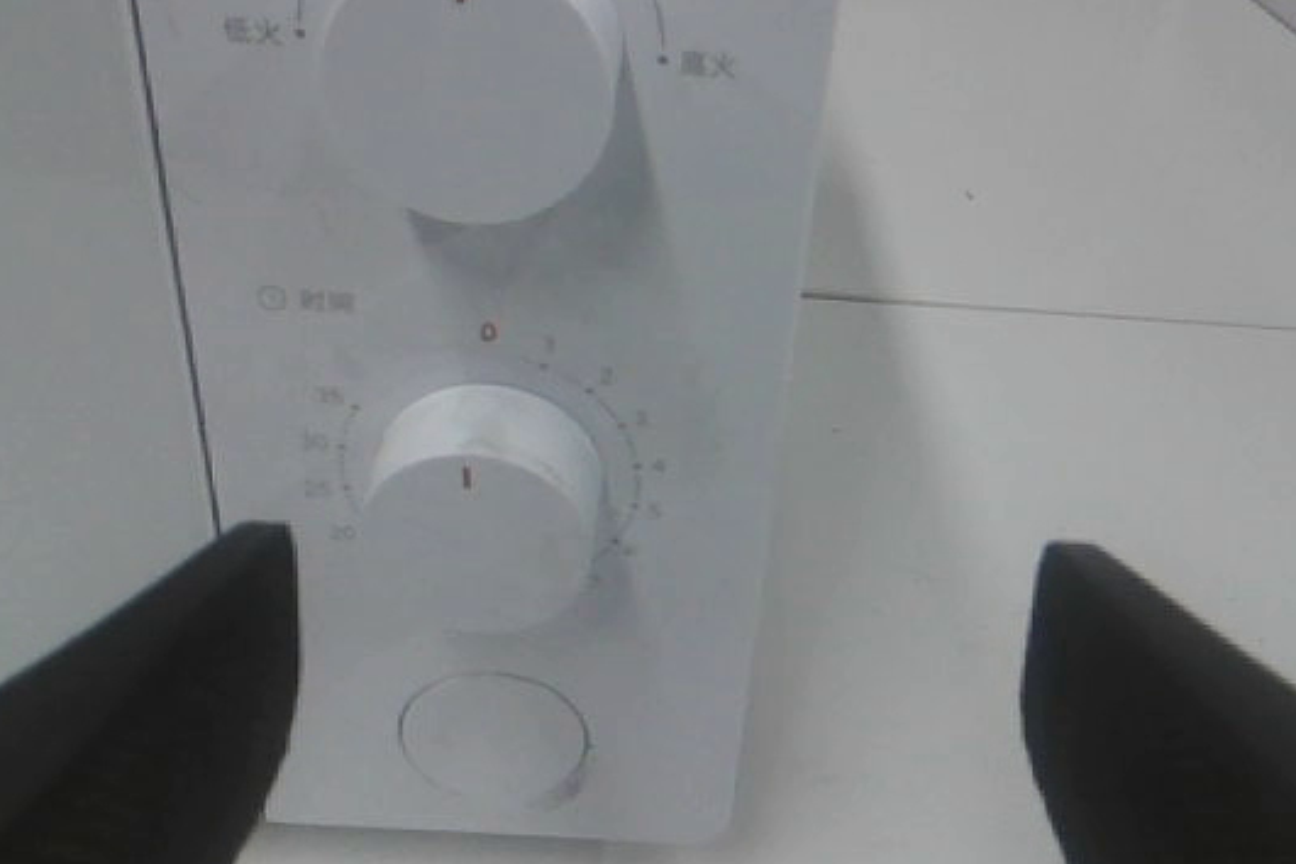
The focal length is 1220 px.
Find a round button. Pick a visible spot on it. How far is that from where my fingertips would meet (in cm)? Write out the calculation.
Where the fingertips would meet: at (678, 615), depth ~ 12.0 cm
Round button: at (494, 740), depth ~ 23.4 cm
Ahead = object depth - fingertip depth = 23.4 - 12.0 = 11.4 cm
Right of the fingertips ~ -3.5 cm
Down from the fingertips ~ 5.3 cm
Straight-line distance = sqrt(ahead**2 + right**2 + down**2) = sqrt(11.4**2 + (-3.5)**2 + 5.3**2) = 13.0 cm
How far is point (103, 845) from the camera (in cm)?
7.6
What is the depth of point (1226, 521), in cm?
37.5
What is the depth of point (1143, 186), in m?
0.586
